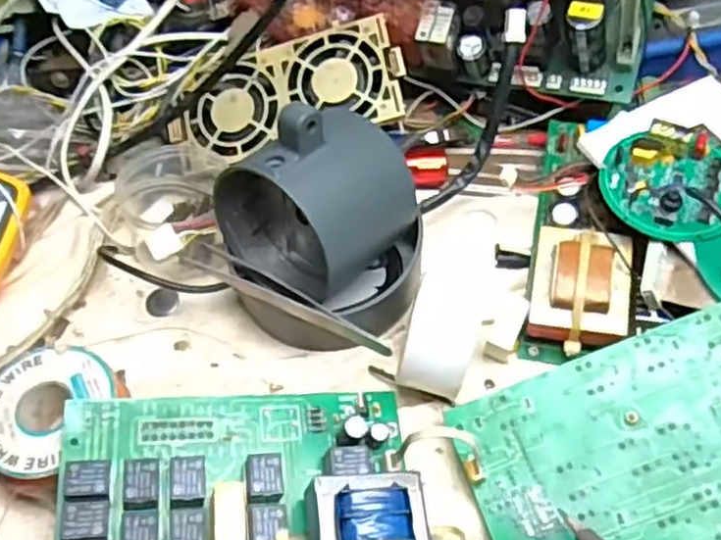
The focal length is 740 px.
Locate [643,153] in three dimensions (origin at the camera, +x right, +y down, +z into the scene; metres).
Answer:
(0.147, -0.061, 0.391)

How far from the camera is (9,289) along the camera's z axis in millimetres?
428

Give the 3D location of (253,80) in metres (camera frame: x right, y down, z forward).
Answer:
(-0.065, -0.114, 0.447)

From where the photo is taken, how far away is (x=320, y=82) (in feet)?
1.442

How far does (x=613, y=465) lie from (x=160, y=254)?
242 millimetres

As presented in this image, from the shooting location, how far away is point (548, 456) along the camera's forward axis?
1.138 ft

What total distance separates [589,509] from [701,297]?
0.120 meters

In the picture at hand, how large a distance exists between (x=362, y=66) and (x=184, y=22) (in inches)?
5.32

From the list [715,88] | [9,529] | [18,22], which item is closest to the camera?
[9,529]

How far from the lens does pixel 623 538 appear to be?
32.8 centimetres

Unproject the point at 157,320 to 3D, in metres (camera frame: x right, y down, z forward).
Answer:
(-0.116, 0.029, 0.422)

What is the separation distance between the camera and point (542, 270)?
1.291 feet

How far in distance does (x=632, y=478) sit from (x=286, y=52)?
0.301 meters

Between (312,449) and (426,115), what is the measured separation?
0.248 m

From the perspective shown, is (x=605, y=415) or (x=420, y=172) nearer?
(x=605, y=415)

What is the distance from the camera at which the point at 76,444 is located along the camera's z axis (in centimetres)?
33.4

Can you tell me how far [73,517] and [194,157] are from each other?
0.223 meters

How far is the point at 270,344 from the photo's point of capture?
0.410 metres

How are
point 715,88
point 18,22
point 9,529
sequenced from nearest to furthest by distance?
point 9,529 → point 715,88 → point 18,22

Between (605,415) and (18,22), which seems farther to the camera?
(18,22)

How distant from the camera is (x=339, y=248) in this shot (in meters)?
0.349

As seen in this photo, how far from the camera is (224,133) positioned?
1.477 feet
